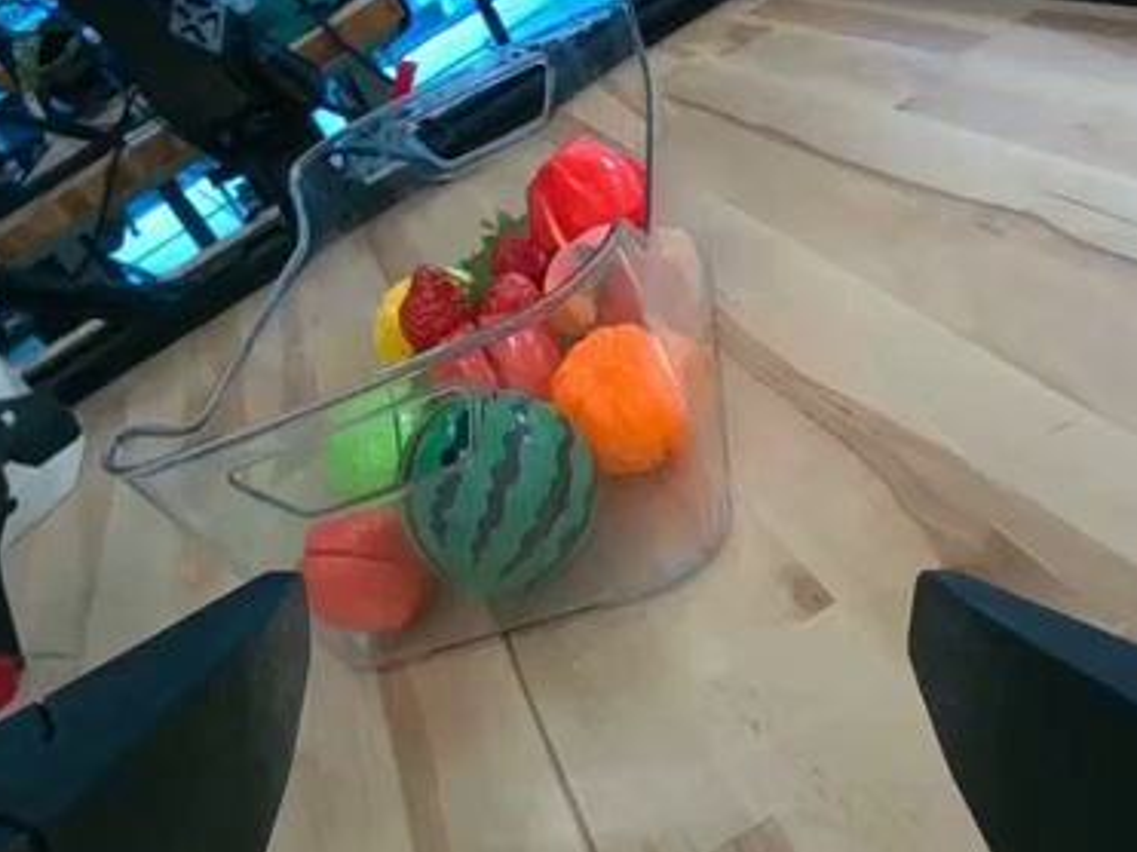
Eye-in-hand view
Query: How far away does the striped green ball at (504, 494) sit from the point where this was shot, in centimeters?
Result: 29 cm.
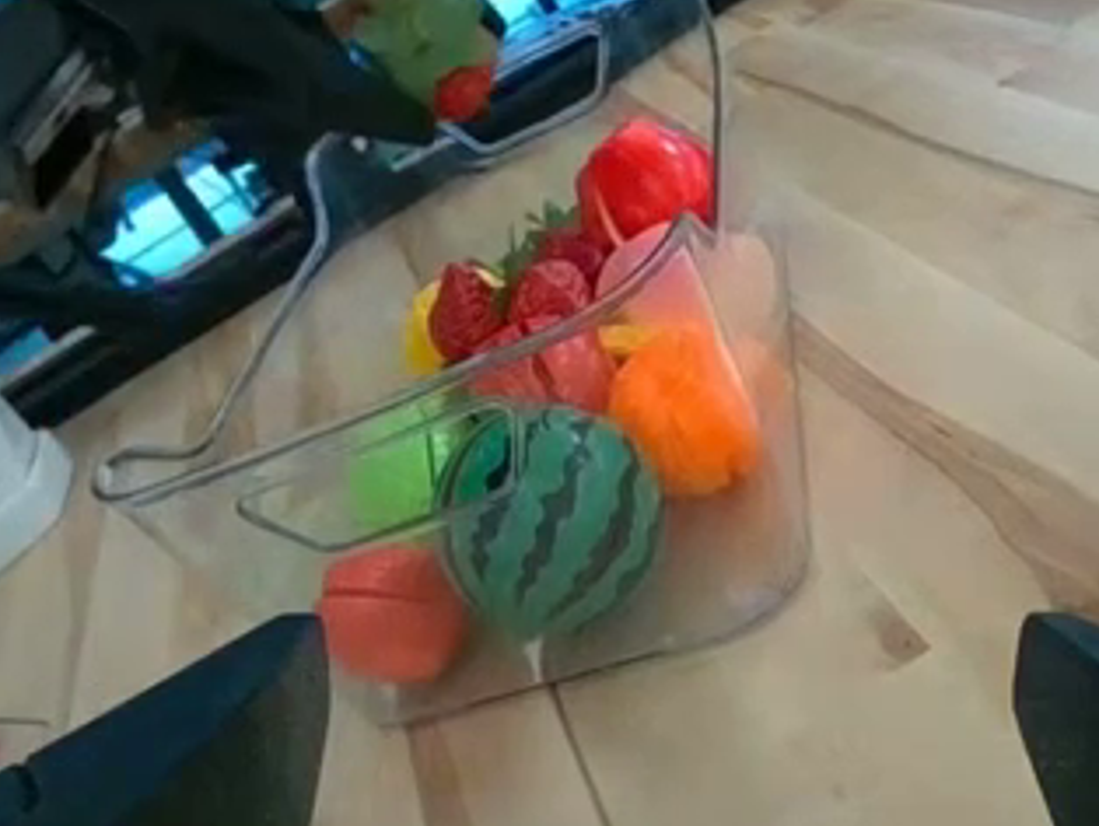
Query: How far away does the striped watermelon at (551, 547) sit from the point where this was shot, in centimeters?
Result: 29 cm.
